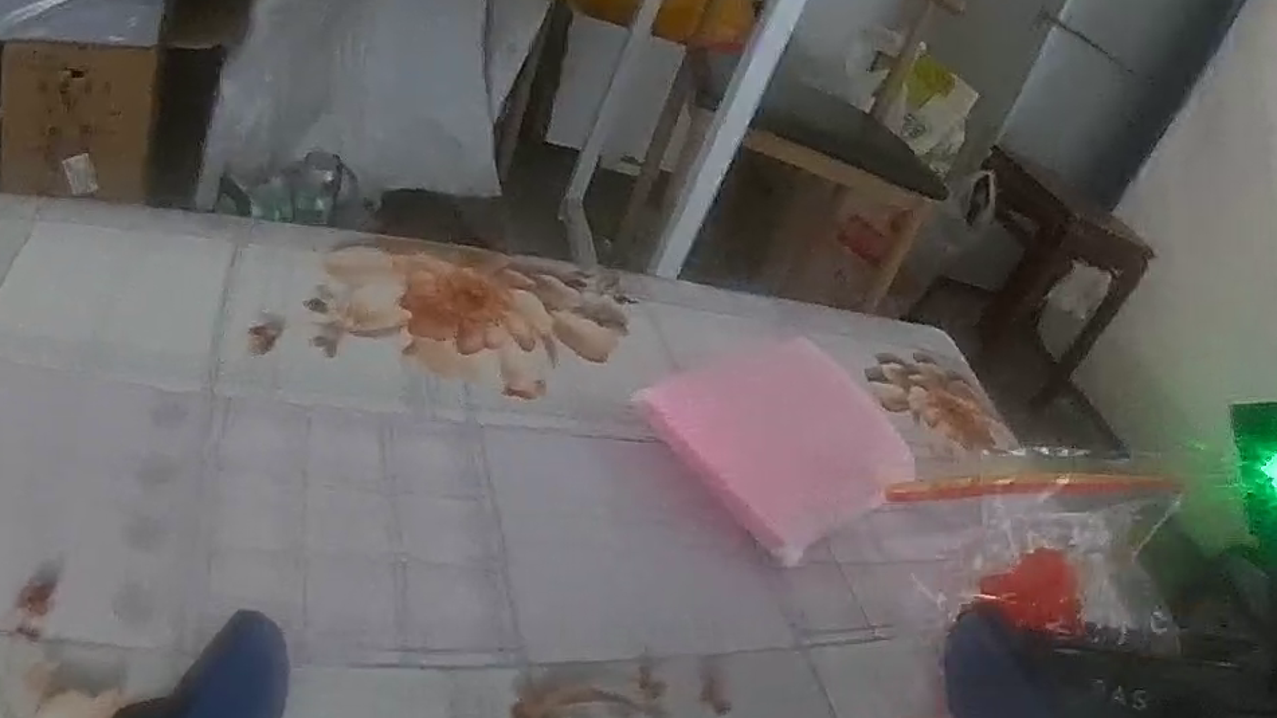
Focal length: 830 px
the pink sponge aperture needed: 8 cm
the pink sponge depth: 31 cm
